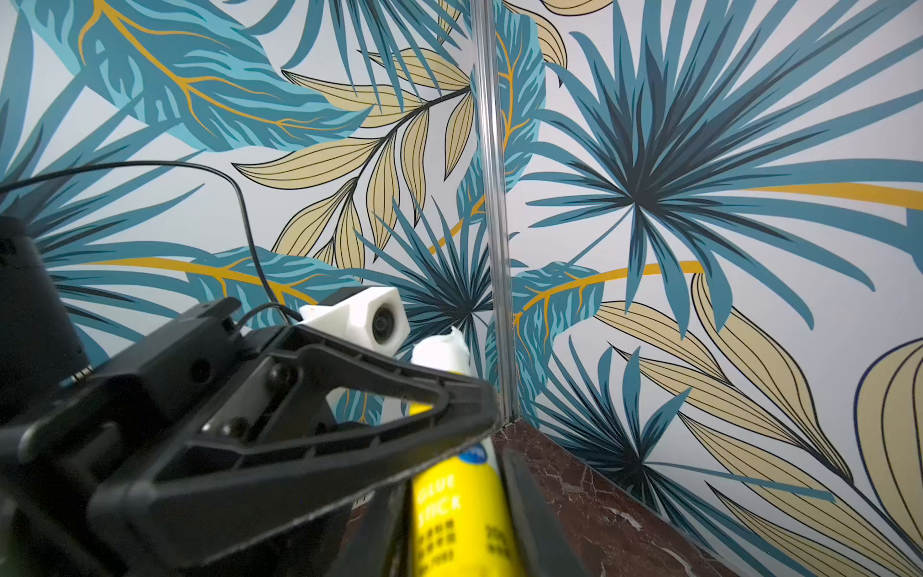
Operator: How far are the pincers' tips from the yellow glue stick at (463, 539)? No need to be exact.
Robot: ~0.03 meters
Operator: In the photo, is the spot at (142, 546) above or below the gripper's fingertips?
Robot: below
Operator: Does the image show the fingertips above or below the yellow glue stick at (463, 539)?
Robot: above
